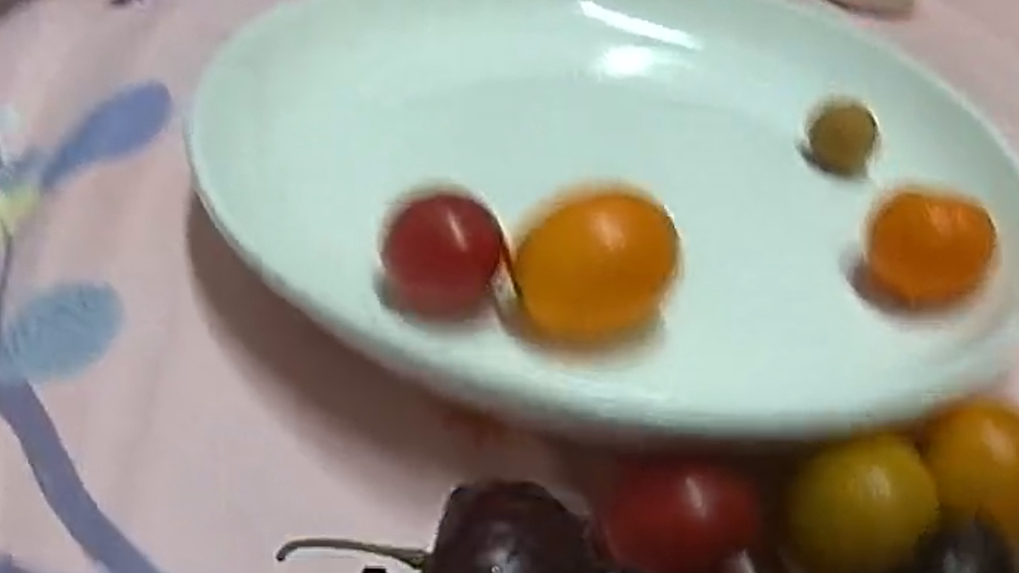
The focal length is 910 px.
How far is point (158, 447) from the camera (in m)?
0.194
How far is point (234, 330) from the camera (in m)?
0.223
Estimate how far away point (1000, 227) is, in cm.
24.5
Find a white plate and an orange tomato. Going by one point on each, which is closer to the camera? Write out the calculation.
White plate: pixel (517, 81), depth ~ 31.7 cm
Orange tomato: pixel (600, 254), depth ~ 20.2 cm
Comparison: 20.2 < 31.7
Answer: orange tomato
